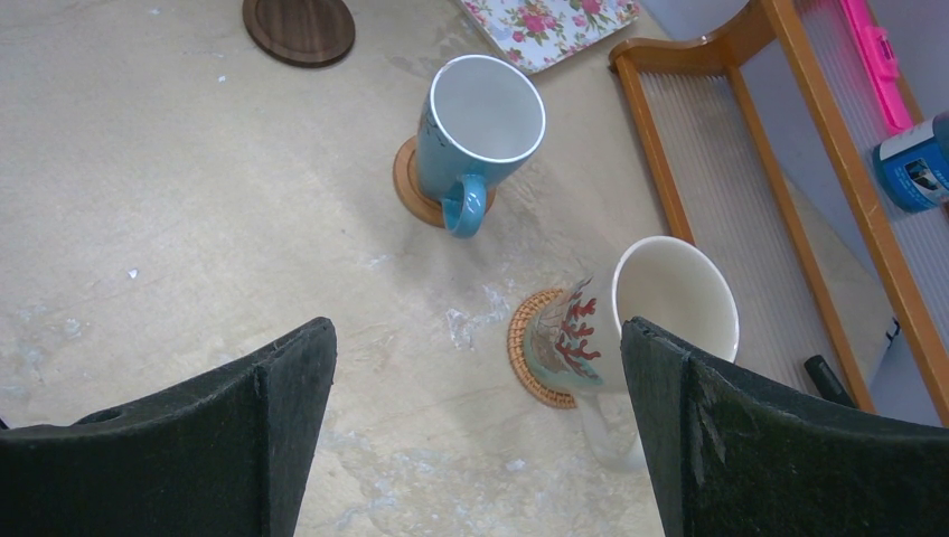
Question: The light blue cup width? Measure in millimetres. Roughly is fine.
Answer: roughly 70 millimetres

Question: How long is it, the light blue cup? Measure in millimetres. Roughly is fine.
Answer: roughly 113 millimetres

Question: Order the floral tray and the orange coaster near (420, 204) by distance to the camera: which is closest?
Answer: the orange coaster

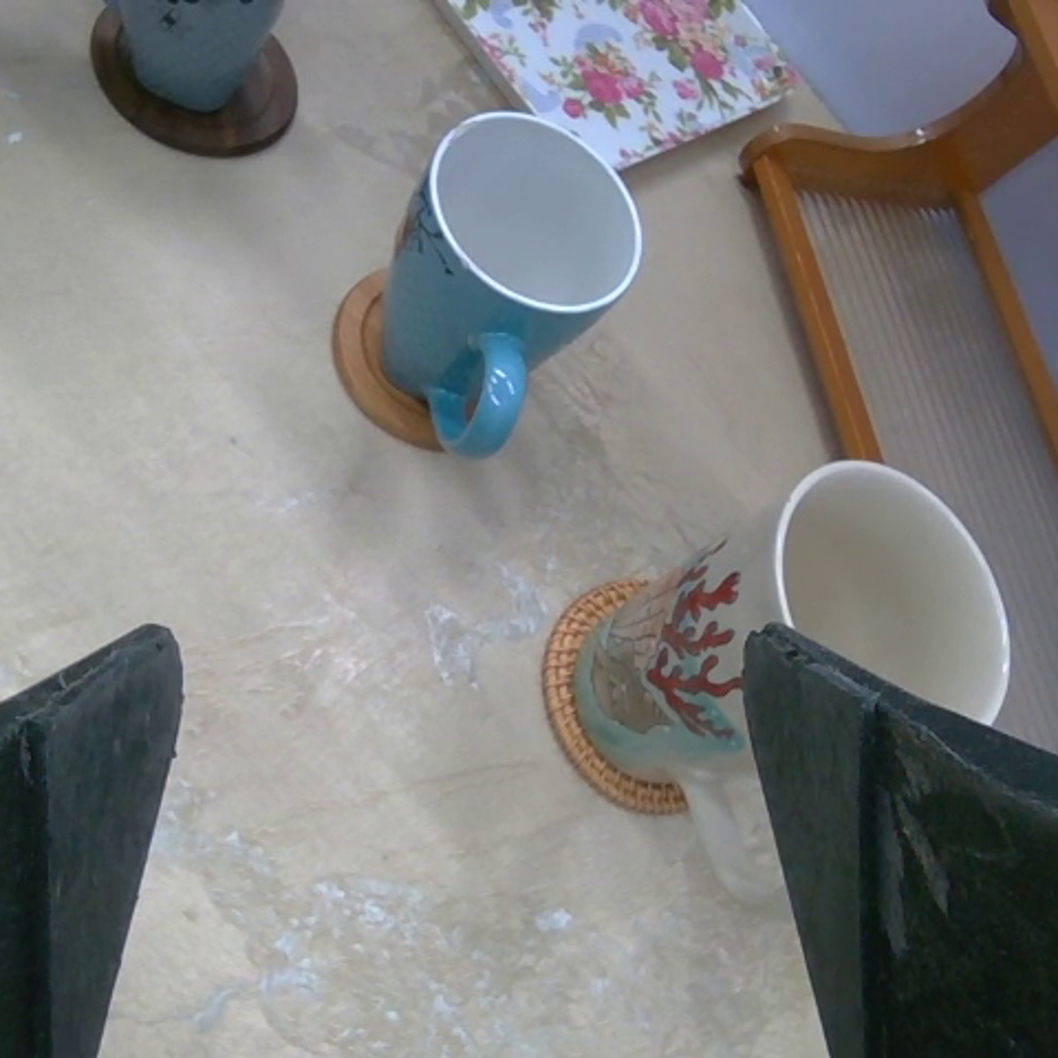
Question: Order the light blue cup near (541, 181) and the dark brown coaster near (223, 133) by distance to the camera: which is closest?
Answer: the light blue cup

